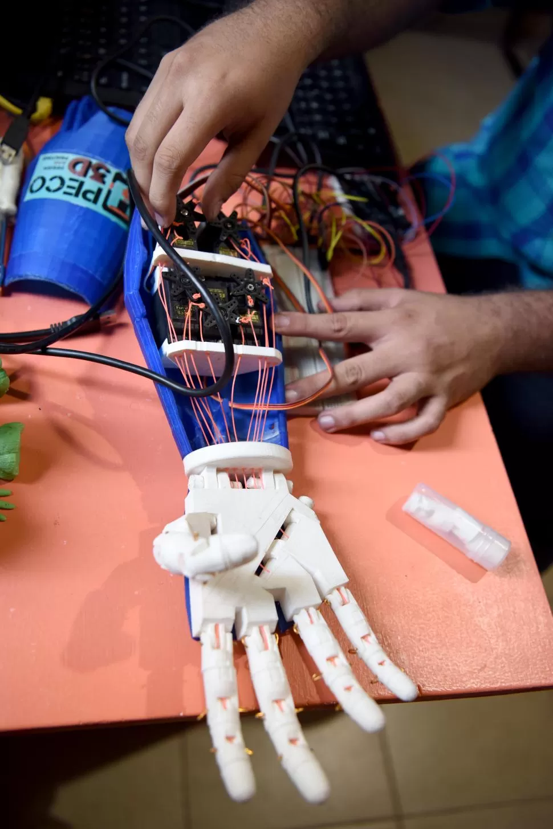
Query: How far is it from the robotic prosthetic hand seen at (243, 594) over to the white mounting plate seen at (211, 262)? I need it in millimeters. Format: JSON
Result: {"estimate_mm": 210}
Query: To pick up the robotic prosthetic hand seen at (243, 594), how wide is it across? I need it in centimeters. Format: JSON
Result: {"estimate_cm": 8.1}
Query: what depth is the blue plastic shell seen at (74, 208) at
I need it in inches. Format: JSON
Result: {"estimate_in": 18.1}
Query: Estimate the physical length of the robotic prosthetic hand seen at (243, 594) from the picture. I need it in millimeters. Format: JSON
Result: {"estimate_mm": 188}
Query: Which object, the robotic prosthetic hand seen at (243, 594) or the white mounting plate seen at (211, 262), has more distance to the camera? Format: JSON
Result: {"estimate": "white mounting plate"}
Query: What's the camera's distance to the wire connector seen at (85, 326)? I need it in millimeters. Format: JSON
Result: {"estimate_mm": 461}
